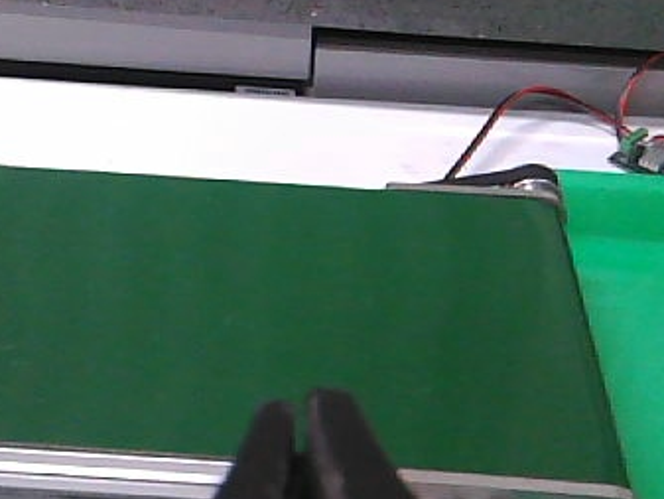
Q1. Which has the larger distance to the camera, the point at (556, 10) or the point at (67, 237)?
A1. the point at (556, 10)

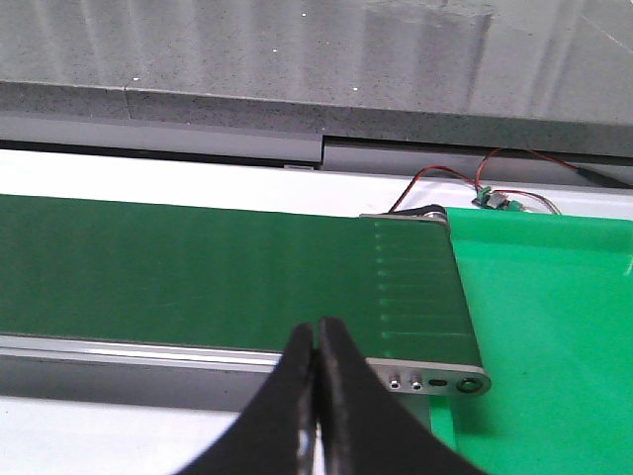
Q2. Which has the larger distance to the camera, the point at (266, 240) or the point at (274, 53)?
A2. the point at (274, 53)

